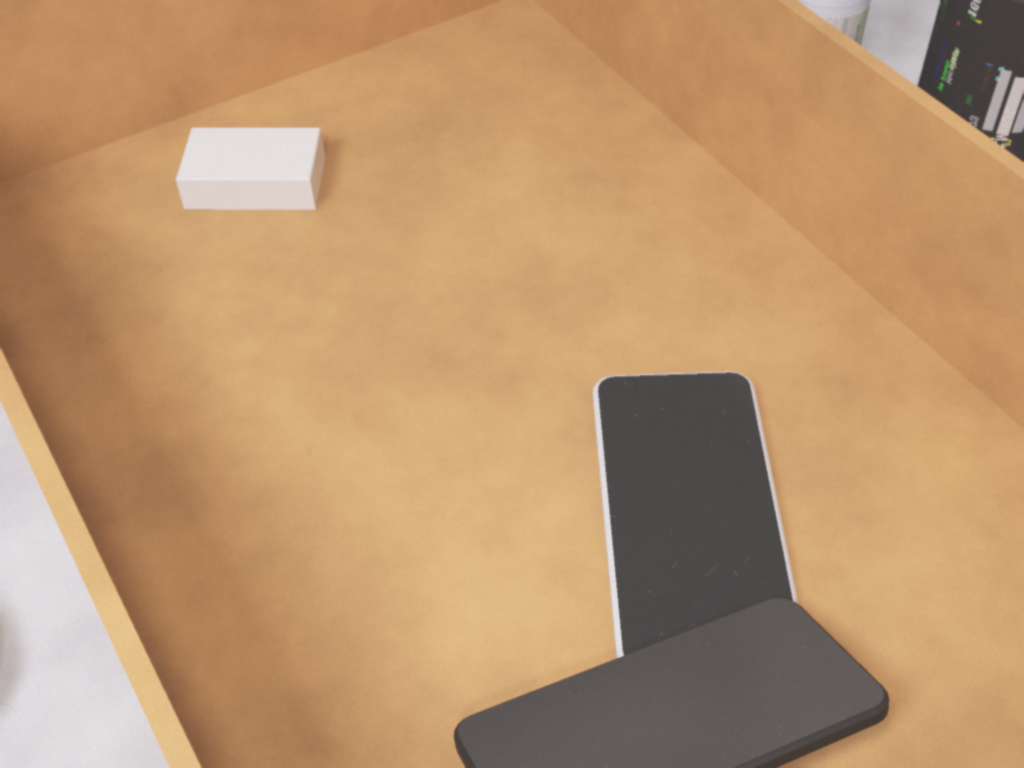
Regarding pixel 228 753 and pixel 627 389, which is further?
pixel 627 389

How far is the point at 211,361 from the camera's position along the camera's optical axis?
2.031 feet

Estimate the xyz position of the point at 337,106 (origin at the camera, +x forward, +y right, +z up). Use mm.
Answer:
(750, -103, 164)

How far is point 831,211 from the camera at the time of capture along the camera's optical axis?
639 mm

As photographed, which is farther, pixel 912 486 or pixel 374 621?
pixel 912 486

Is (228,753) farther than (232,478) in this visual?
No

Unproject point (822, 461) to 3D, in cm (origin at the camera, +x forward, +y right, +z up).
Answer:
(57.2, 14.0, -3.5)

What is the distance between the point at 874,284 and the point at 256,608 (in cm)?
33.9

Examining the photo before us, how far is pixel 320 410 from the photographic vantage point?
0.597 m

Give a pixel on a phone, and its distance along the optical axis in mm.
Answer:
[685, 503], 548 mm

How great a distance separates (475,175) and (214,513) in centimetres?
25.3

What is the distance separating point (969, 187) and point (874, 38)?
27.6 cm

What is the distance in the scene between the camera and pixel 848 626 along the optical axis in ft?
1.696

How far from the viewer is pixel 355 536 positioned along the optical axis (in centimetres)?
55.1

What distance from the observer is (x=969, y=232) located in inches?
21.99

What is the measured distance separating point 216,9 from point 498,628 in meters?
0.399

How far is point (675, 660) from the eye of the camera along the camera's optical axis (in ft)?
1.585

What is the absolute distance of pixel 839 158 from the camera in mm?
615
